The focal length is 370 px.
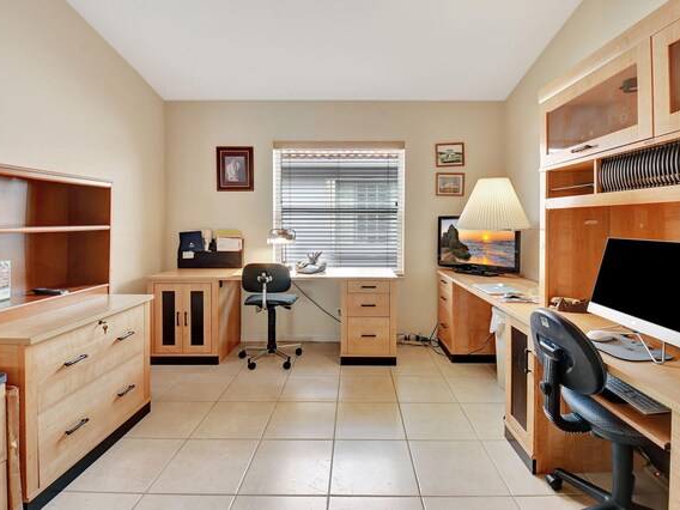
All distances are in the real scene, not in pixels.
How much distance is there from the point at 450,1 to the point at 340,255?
243cm

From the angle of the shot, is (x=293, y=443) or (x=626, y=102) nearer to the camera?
(x=626, y=102)

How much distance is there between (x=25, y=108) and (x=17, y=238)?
30.5 inches

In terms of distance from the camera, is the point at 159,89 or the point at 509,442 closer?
the point at 509,442

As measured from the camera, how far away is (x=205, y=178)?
12.9ft

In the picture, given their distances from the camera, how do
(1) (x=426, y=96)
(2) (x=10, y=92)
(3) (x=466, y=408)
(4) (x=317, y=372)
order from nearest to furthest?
1. (2) (x=10, y=92)
2. (3) (x=466, y=408)
3. (4) (x=317, y=372)
4. (1) (x=426, y=96)

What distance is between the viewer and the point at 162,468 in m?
1.93

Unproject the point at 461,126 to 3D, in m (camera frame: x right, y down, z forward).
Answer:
(1.27, -1.35, 3.91)

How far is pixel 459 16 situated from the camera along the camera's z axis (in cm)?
272

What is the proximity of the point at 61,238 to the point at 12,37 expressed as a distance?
1.19 meters

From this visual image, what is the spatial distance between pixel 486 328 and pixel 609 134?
216cm

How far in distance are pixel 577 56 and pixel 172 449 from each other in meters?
3.71

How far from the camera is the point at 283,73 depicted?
341cm

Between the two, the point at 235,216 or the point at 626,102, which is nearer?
the point at 626,102

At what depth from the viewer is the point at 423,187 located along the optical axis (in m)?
3.94

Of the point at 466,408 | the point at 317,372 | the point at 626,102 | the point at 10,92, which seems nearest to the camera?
the point at 626,102

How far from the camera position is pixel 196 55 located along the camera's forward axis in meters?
3.14

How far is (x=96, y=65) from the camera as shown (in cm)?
278

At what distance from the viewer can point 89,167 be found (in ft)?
8.97

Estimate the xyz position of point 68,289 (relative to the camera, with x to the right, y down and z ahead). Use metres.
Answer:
(-1.71, 0.22, 2.31)

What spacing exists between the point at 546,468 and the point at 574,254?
1.12 meters

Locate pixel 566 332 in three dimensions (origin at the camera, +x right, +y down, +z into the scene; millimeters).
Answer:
(844, 288, 1395)

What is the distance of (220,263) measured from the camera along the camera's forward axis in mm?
3853
